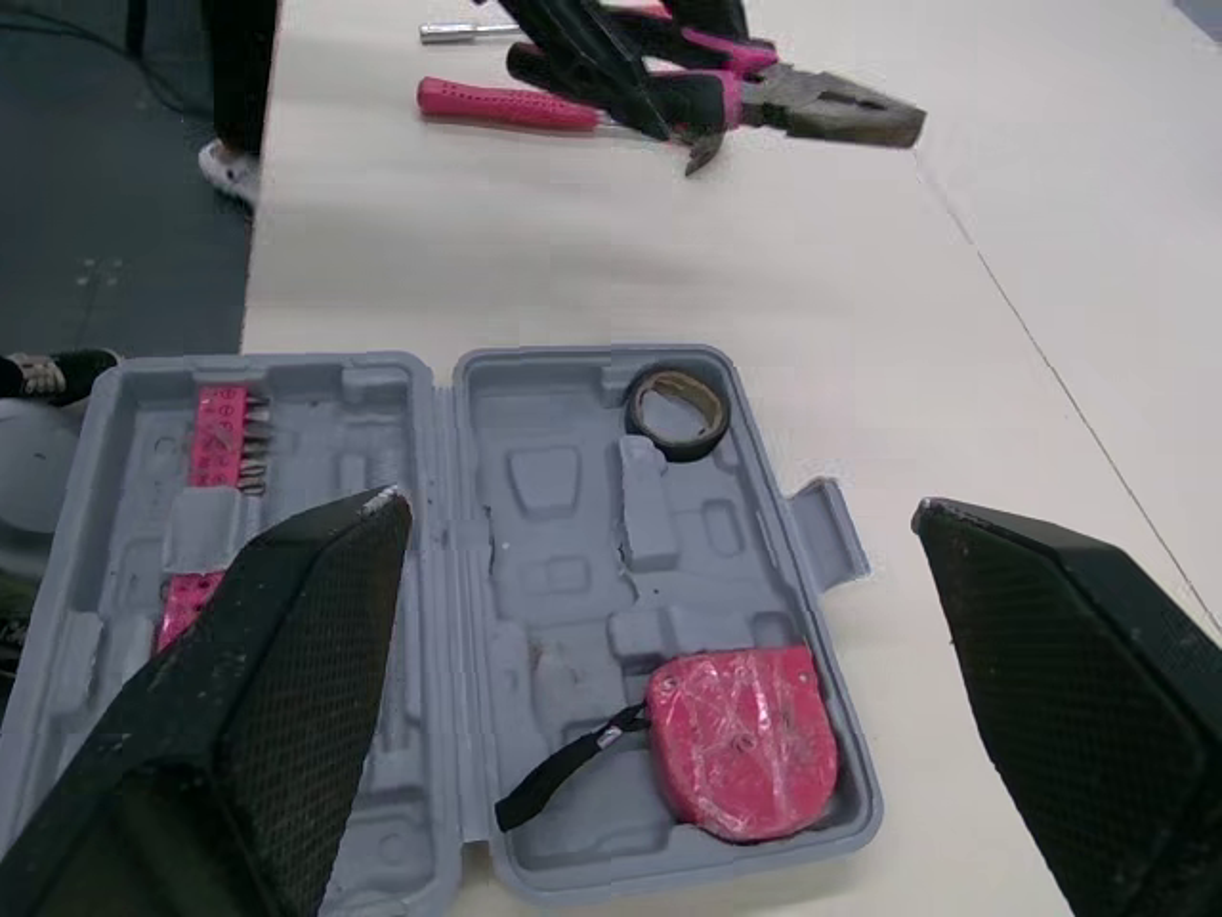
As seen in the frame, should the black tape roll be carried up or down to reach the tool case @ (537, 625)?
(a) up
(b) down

(b) down

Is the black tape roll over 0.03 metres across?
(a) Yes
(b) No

(a) Yes

